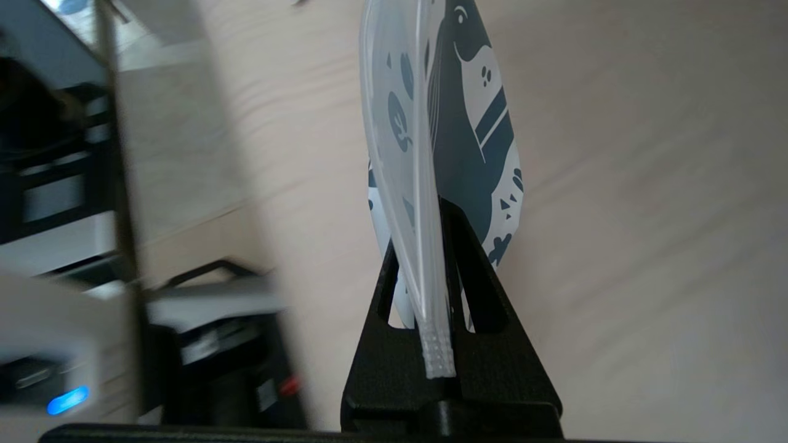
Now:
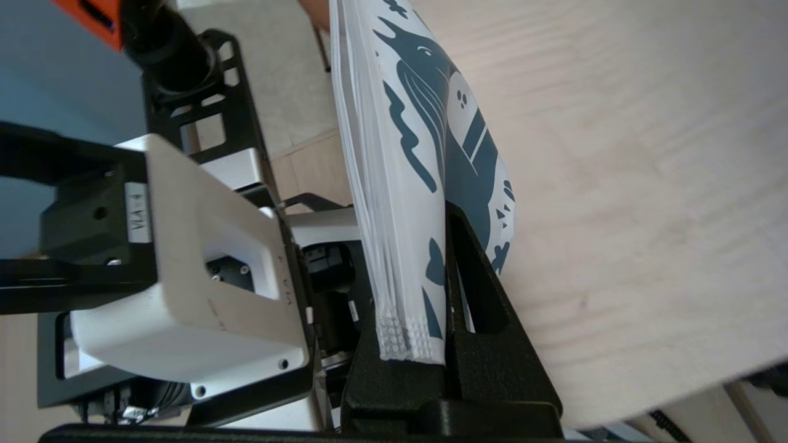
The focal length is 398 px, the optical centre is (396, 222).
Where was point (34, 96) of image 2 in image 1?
out of view
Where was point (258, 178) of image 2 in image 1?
[103, 250]
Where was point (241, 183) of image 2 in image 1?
[83, 256]
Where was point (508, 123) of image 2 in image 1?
[336, 180]
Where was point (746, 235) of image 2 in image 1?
[631, 327]
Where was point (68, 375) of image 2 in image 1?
out of view
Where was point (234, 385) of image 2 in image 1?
out of view
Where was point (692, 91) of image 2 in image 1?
[558, 136]
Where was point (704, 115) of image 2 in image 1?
[573, 165]
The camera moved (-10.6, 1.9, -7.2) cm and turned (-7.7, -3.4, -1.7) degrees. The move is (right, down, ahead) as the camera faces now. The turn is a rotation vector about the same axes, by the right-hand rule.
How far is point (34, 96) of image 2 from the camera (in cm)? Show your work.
Same point in image 1: out of view, so can't triangulate
Depth by eye ~ 76.6 cm
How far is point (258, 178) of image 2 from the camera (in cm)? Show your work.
Same point in image 1: (103, 250)
Lens distortion: small
Corrected for the turn = (103, 250) rotated by (7.7, 3.4, 1.7) degrees = (138, 188)
Parallax in x = 138 - 258 = -120 px
Pixels from centre = 138 - 396 = -258 px
Depth = (focal length * move right - pixels from centre * move ahead) / parallax = (398 * (-10.6) - (-258) * (-7.2)) / (-120) = (-4218.8 - 1857.6) / (-120) = -6076.4 / (-120) = 50.6 cm
